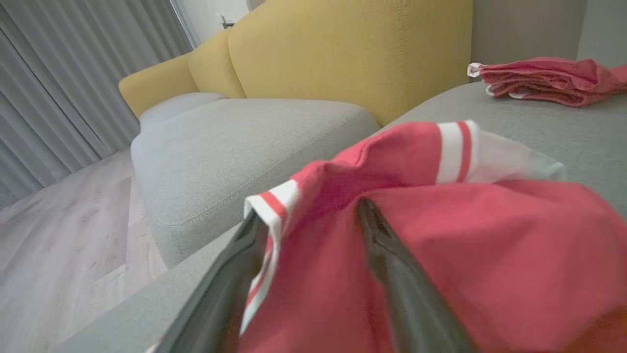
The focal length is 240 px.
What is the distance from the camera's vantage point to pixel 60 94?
232.3 cm

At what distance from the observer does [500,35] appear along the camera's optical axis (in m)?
0.585

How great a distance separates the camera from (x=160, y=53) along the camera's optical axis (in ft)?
8.902

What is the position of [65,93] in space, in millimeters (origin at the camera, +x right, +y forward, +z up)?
(-2568, 2347, 974)

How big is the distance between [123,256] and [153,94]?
1785 mm

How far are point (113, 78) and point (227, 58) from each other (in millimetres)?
2157

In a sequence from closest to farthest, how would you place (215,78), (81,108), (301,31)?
(301,31) → (215,78) → (81,108)

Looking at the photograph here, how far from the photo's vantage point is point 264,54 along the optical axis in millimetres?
978

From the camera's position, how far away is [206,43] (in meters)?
1.565

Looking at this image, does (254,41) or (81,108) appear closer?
(254,41)

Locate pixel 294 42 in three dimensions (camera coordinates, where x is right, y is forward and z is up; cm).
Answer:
(-6.1, 77.5, 47.3)

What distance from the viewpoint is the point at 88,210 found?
1492 millimetres

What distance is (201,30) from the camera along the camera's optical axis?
2.307 metres

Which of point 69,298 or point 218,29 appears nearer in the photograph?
point 69,298

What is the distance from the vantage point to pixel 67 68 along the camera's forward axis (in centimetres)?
229.6

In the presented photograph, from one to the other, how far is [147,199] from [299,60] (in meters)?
0.624

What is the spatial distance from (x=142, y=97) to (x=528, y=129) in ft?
8.824

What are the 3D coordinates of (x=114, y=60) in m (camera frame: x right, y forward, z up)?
(-2.158, 2.495, 1.375)

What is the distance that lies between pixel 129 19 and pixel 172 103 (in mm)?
1611

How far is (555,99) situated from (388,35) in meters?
0.355

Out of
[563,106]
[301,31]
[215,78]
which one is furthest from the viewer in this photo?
[215,78]

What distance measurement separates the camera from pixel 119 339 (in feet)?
0.608

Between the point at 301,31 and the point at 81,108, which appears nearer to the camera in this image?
the point at 301,31
